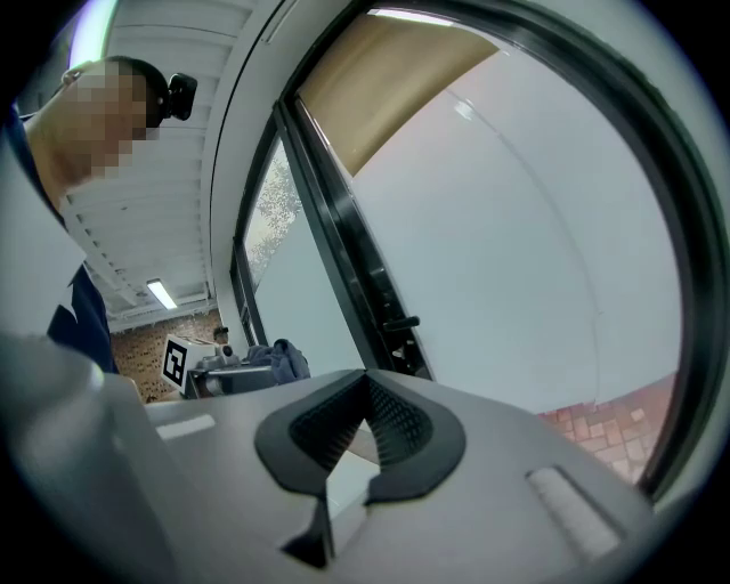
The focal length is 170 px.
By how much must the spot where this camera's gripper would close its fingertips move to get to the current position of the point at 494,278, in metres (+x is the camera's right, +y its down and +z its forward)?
(0.271, -0.073, 0.199)

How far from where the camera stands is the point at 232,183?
45.66 inches

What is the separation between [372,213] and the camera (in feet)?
1.574

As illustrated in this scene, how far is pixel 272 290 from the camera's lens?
1239 millimetres

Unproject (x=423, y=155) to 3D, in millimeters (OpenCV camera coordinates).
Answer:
(140, -322, 345)

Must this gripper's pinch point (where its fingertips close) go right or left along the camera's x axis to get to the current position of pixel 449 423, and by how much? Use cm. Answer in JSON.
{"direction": "right", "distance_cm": 3.9}

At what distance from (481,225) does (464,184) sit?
0.097m

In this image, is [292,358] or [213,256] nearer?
[292,358]

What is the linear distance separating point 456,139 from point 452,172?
82mm

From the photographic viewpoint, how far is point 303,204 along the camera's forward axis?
60.0cm

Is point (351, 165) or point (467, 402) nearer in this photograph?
point (467, 402)

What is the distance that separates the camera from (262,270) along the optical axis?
4.436ft

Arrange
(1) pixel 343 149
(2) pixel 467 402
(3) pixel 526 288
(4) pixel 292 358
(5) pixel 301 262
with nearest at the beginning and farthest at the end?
1. (2) pixel 467 402
2. (4) pixel 292 358
3. (3) pixel 526 288
4. (1) pixel 343 149
5. (5) pixel 301 262

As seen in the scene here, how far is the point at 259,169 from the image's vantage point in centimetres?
111.2

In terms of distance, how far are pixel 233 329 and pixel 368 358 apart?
2.723 metres

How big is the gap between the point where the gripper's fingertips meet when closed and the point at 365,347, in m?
0.414

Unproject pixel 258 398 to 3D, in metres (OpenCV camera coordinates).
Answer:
(-0.050, 0.051, 0.064)

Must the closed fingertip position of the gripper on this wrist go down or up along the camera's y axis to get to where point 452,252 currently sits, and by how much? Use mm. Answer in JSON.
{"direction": "up", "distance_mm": 134}

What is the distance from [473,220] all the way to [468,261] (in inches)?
3.46

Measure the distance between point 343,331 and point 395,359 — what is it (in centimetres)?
27.7

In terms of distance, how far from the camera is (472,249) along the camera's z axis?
1.069 feet

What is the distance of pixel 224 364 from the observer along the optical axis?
0.179 meters

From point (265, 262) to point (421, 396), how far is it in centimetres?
150.3

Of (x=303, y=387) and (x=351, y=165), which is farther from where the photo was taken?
(x=351, y=165)

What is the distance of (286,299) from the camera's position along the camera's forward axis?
41.36 inches

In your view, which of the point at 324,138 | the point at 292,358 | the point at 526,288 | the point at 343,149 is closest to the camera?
the point at 292,358

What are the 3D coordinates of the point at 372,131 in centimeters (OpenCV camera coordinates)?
(1.9, -45.7, 39.9)
